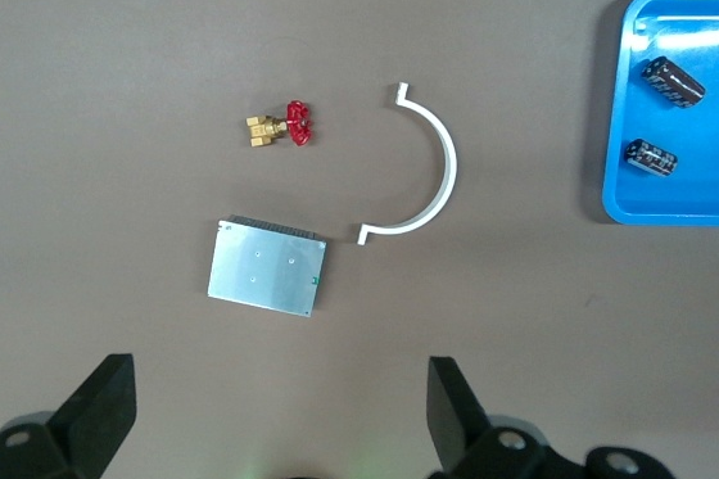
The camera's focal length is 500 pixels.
[request] If I want the fingers aimed exactly at the red-handled brass valve, how do I shift them without going forward, in metres? Return JSON. Count left and up as positive.
[reply] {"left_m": 0.04, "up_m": 0.10}
[request] If the hand keeps moving straight where it points, how far until the fingertips are level with the red-handled brass valve, in metres? Return JSON.
[reply] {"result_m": 0.43}
